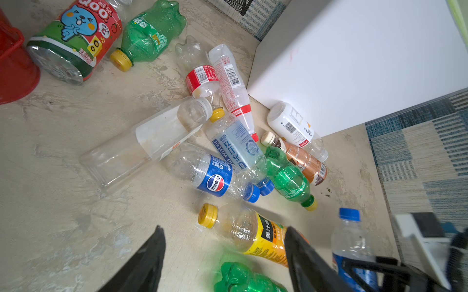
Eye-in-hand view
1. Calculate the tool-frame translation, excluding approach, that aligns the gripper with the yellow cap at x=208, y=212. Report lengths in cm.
2.6 to the left, 10.2 down
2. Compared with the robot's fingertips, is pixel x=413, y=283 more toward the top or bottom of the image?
bottom
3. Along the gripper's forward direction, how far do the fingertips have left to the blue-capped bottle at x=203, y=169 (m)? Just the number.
0.130
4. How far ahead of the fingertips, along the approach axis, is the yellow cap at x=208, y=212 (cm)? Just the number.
10.4
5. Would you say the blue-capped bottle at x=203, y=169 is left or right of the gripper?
left
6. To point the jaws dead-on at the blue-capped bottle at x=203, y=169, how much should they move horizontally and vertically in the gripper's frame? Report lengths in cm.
3.3 to the left, 5.1 down
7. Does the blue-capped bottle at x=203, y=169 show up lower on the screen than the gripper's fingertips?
no
